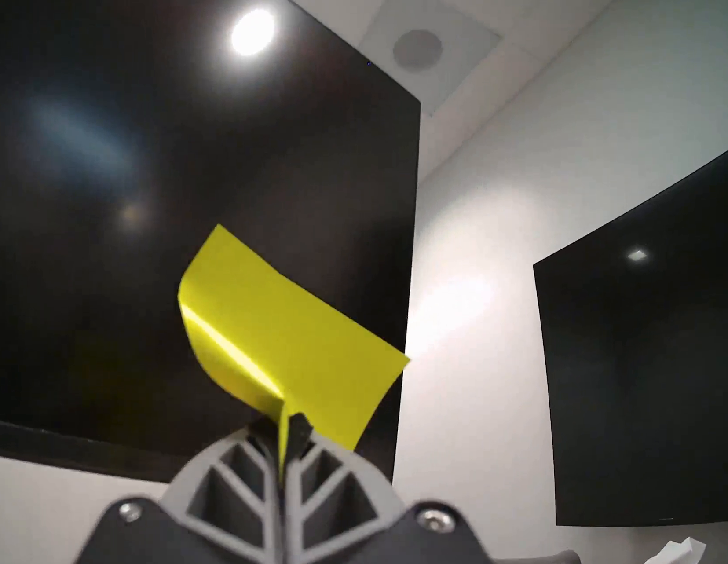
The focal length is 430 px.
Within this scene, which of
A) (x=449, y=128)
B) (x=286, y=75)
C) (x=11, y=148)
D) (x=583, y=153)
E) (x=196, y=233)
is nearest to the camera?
(x=11, y=148)

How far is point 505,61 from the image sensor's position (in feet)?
7.30

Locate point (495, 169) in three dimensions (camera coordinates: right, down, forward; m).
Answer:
(0.705, -0.599, 2.379)

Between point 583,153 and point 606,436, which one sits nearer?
point 606,436

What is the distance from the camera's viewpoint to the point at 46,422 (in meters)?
0.15

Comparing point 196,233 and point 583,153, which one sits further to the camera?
point 583,153

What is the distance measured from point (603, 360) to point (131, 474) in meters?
1.49

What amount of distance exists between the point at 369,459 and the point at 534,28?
2354 mm

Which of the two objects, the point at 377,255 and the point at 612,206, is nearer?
the point at 377,255

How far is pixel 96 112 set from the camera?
0.20 m

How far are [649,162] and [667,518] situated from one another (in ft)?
3.85

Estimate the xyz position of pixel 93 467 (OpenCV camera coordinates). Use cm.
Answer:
(-11.9, 8.3, 16.3)

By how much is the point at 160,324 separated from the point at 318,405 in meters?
0.11

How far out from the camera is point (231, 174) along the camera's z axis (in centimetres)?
24.9

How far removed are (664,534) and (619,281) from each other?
76.9 centimetres

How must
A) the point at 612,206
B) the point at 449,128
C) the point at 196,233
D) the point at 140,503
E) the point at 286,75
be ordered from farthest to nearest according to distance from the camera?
the point at 449,128
the point at 612,206
the point at 286,75
the point at 196,233
the point at 140,503

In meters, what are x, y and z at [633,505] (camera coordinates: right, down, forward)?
(0.767, 0.604, 1.131)

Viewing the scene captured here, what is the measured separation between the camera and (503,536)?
5.371 ft

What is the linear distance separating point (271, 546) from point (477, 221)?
243.1cm

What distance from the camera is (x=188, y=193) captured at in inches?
8.87

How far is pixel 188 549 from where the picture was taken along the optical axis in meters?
0.06

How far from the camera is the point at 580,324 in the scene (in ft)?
4.90

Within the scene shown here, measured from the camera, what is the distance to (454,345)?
2.27 m
